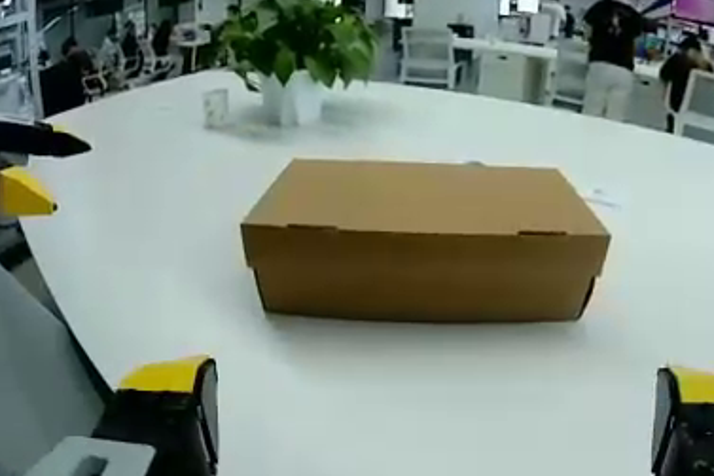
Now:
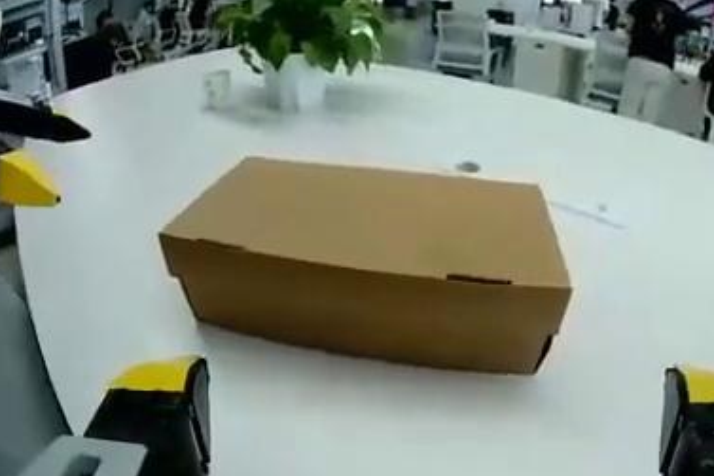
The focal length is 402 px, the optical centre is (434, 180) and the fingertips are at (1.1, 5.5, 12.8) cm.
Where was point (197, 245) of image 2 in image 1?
[286, 231]
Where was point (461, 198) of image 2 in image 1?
[499, 179]
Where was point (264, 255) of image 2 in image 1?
[356, 232]
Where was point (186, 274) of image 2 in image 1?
[260, 263]
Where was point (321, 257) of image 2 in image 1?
[403, 229]
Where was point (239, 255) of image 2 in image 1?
[332, 234]
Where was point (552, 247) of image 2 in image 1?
[584, 208]
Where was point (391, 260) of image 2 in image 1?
[460, 226]
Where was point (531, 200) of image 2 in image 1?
[556, 178]
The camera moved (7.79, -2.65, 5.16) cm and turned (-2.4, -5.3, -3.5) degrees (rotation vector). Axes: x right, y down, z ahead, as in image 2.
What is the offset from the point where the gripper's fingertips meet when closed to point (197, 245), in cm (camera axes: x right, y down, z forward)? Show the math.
In image 1: (286, 231)
Lens distortion: too large to triangulate
Depth by eye ≈ 24.7 cm
Right of the camera ≈ -16.8 cm
Down from the camera ≈ 4.6 cm
Offset = (right, down, depth) - fingertips = (-16.8, 4.6, 24.7) - (1.1, 5.5, 12.8) = (-17.9, -0.9, 11.9) cm
Between the fingers? no
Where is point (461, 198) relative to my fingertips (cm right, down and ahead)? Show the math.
In image 1: (499, 179)
Lens distortion: small
With the camera's turn undone = (499, 179) rotated by (2.4, 5.3, 3.5) degrees = (538, 167)
Shift in x = 538 - 461 = 77 px
Pixels from centre = 538 - 434 = 104 px
Depth = (focal length · move right - pixels from centre · move ahead) / shift = (402 · 7.79 - 104 · 5.16) / 77 = (3131.58 - 536.64) / 77 = 2594.94 / 77 = 33.7 cm
Right of the camera = (x - centre x) · depth / focal length = (461 - 434) · 33.7 / 402 = 2.3 cm
Down from the camera = (y - centre y) · depth / focal length = (198 - 180) · 33.7 / 402 = 1.5 cm
Offset = (right, down, depth) - fingertips = (2.3, 1.5, 33.7) - (1.1, 5.5, 12.8) = (1.2, -4.0, 20.9) cm
Between the fingers? no
